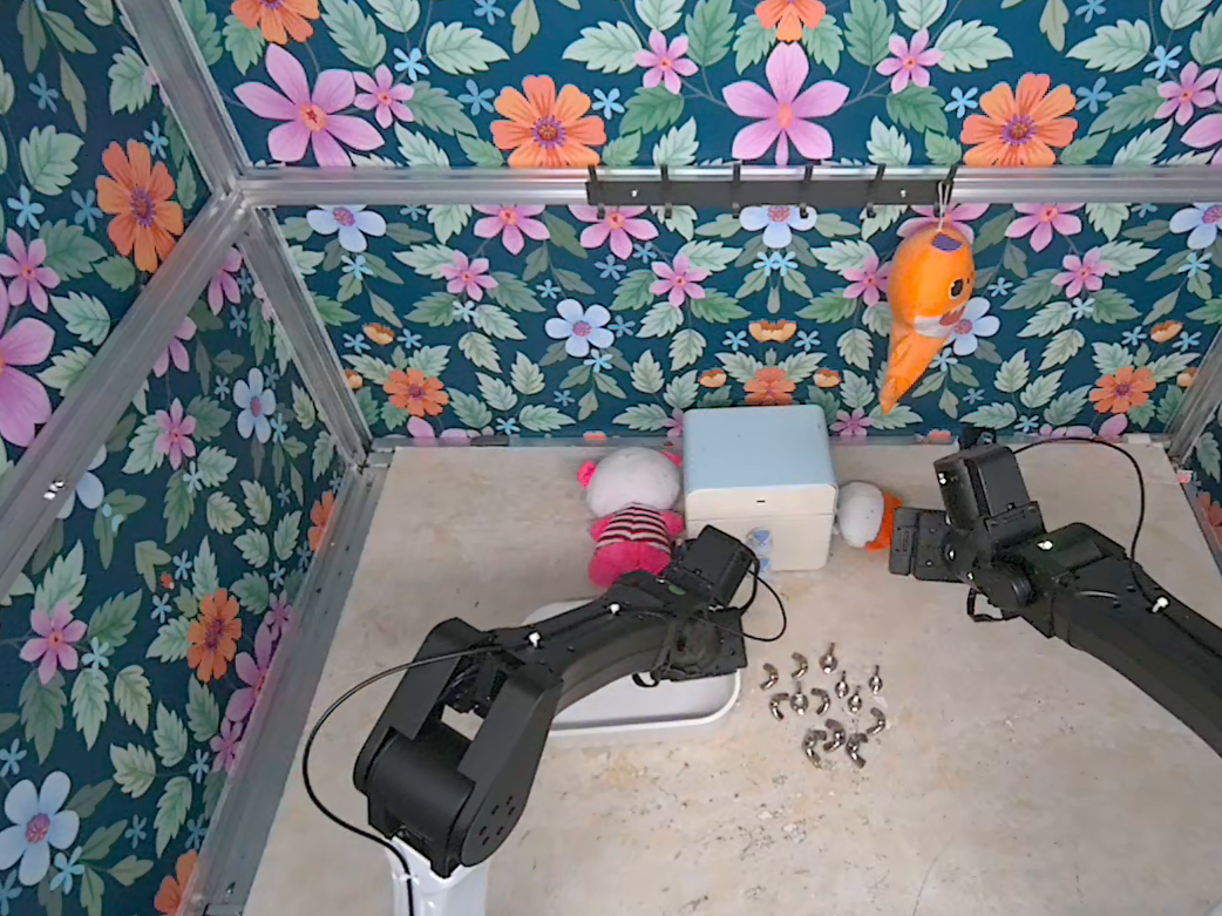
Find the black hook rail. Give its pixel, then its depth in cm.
(878, 194), 93.4 cm
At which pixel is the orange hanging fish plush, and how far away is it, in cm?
(934, 259), 93.5 cm
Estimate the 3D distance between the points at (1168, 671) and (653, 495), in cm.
67.1
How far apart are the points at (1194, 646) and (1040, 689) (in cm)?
46.6
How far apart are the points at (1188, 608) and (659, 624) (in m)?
0.376
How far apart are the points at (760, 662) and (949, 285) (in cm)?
47.5
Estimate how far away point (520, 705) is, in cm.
51.5
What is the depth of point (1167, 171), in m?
0.954
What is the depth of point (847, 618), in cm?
105.2
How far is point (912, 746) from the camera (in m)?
0.940
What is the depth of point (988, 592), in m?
0.664
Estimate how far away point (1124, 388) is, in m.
1.203
